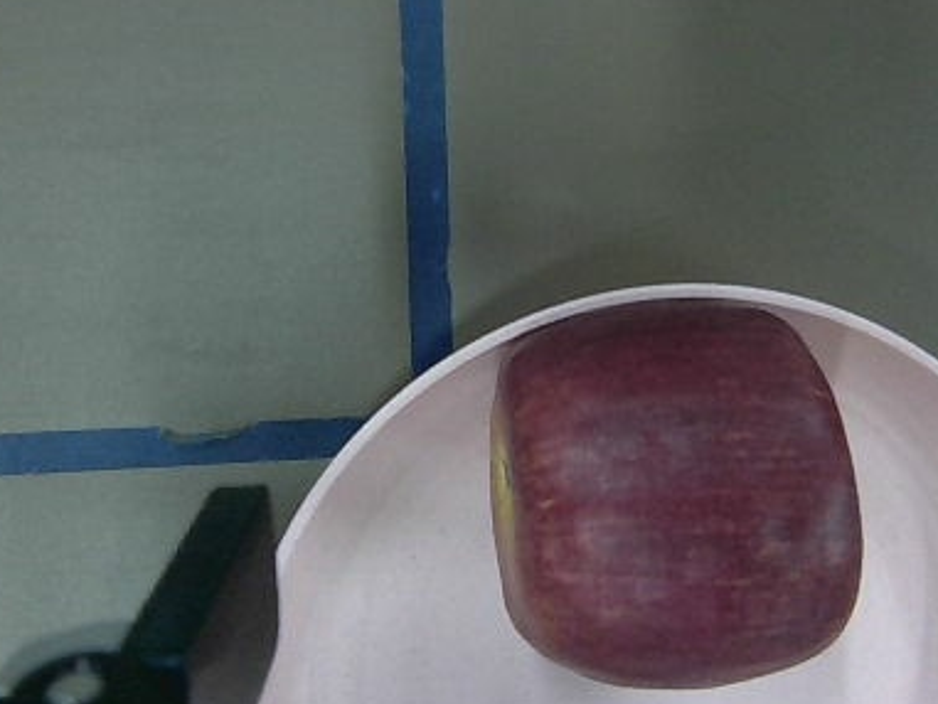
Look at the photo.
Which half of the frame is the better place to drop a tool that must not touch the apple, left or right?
Left.
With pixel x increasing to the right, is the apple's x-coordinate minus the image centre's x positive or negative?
Positive.
